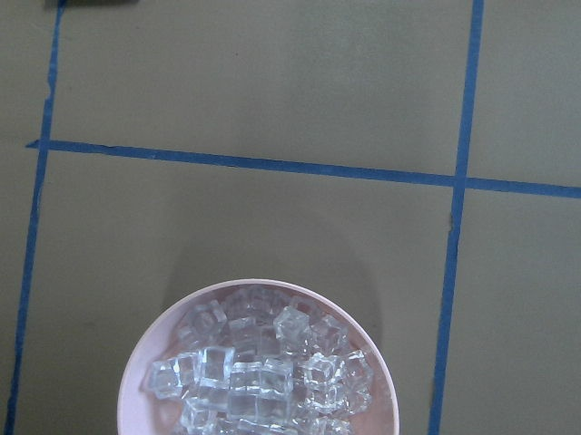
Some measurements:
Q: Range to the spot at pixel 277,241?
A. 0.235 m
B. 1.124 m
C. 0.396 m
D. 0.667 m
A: C.
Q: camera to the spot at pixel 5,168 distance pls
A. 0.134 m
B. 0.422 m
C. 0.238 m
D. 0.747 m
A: B.
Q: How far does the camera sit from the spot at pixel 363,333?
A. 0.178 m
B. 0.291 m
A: B.
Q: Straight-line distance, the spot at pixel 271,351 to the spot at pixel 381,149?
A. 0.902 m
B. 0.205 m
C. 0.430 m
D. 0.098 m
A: B.
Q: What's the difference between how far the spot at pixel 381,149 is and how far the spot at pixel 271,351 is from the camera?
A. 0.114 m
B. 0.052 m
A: B.
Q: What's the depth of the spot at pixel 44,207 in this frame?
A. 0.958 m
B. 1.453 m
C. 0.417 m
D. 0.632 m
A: C.
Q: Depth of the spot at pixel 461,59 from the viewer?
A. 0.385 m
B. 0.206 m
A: A.
